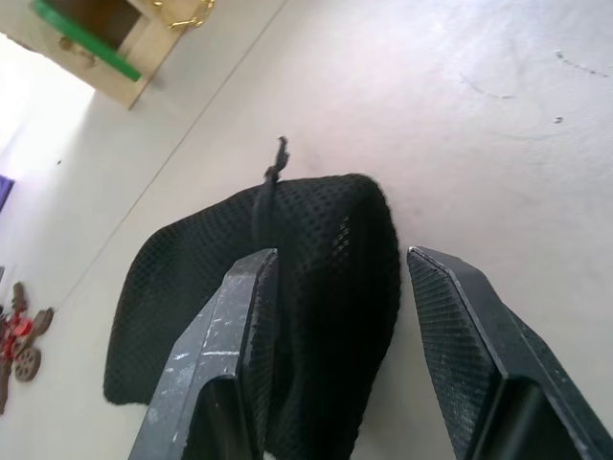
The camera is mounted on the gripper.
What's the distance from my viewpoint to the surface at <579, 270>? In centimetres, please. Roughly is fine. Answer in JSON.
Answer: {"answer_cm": 10}
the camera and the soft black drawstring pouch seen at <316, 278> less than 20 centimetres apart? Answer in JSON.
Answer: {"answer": true}
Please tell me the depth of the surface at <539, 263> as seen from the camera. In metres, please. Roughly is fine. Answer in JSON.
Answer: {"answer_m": 0.10}
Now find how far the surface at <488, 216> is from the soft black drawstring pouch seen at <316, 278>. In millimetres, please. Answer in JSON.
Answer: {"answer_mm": 57}
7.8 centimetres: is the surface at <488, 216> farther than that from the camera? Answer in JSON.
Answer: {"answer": true}
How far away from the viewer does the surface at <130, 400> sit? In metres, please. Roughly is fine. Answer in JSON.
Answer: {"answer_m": 0.16}
